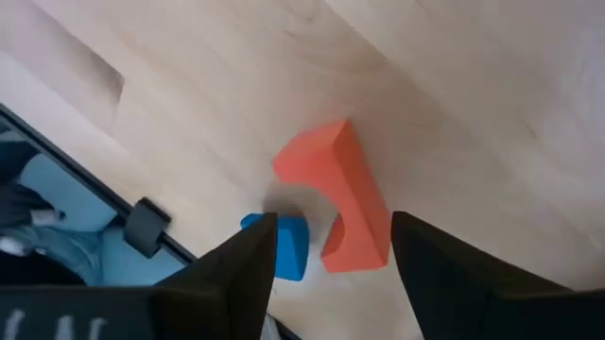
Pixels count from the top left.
Prompt: Which is nearest the camera out of the black frame rail at 143,222 and the red-orange arch block at 341,189?
Response: red-orange arch block

Prompt: Is the camera closer to the spot at 582,204 than to the blue block at 288,247? (yes/no)
Response: yes

Prompt: What depth would a depth sensor at the camera report for the spot at 389,84 in millimeters? No need to be exact. Just the number.
Response: 124

Prompt: What's the camera's distance to the spot at 130,44 in millimeters? No need to be exact. Just the number.
Response: 157

Prompt: Compare the depth of the spot at 389,204 and the spot at 248,232; which is closer to the camera?
Response: spot at 248,232

